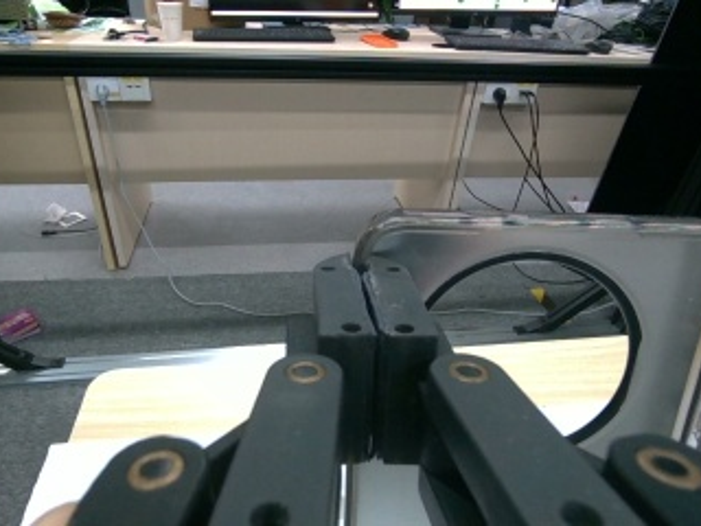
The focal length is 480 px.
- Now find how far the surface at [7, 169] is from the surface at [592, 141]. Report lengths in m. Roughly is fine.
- 1.92 metres
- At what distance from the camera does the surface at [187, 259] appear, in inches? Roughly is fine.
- 69 inches
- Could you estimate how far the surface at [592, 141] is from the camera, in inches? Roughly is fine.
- 66 inches
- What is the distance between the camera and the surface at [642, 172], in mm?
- 1348 millimetres
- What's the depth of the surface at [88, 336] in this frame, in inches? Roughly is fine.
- 54 inches
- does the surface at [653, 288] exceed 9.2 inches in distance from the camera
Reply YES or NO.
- NO
